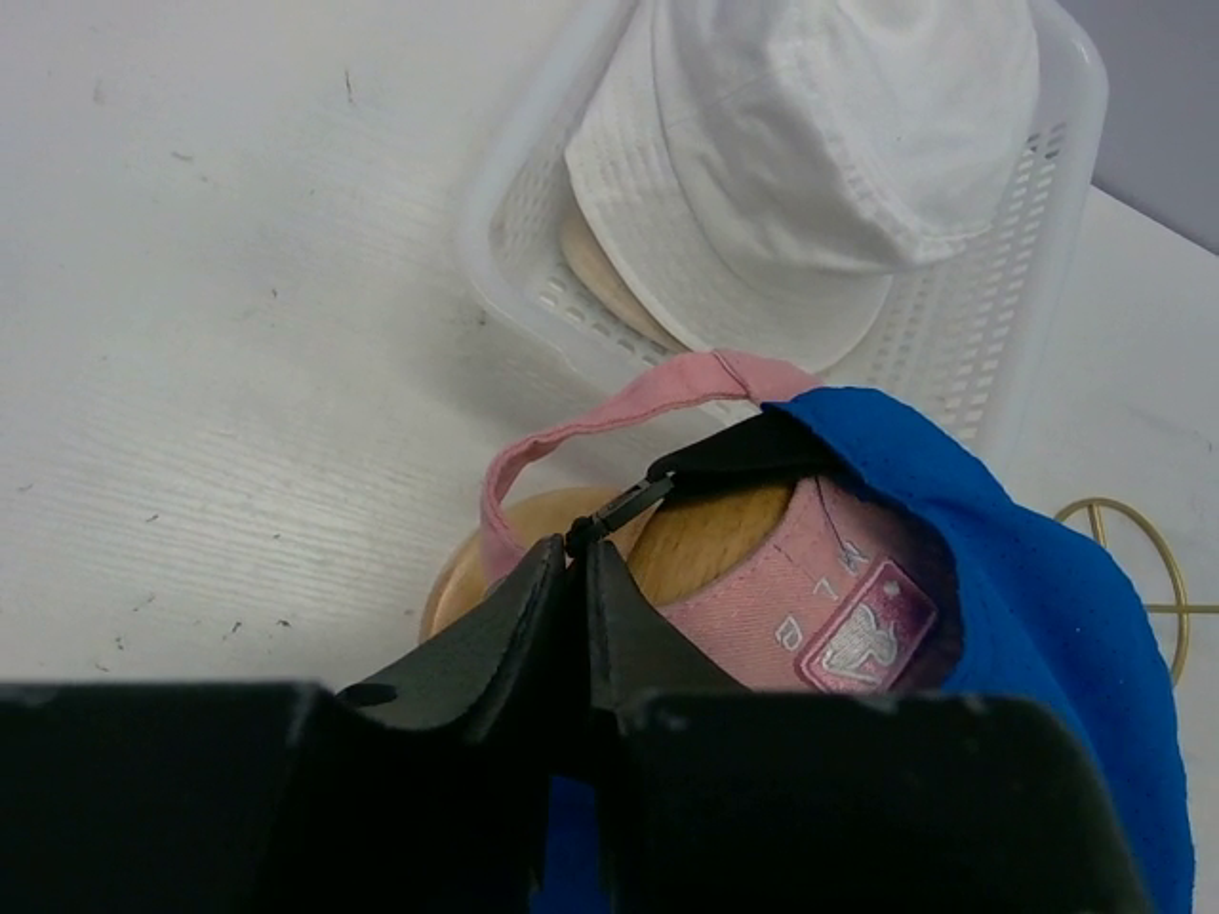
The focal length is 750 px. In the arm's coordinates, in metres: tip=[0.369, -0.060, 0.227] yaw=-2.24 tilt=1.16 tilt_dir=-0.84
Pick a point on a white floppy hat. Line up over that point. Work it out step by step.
White floppy hat: at (776, 157)
Spot straight below the gripper: (427, 602)
Offset right in the picture ≈ 0.107 m
Offset up in the picture ≈ 0.174 m
Picture right, in the arm's axes = (cos(yaw), sin(yaw)) = (cos(-2.24), sin(-2.24)) = (-0.620, -0.784)
Picture up, in the arm's axes = (-sin(yaw), cos(yaw)) = (0.784, -0.620)
Move = offset right × picture right + offset up × picture up = 0.107 × (-0.620, -0.784) + 0.174 × (0.784, -0.620) = (0.070, -0.192) m
Goal = tip + move = (0.369, -0.060) + (0.070, -0.192) = (0.439, -0.252) m
Distance to move = √(0.070² + (-0.192)²) = 0.204 m
Already lined up (within 0.02 m)? 0.204 ≥ 0.02, so no
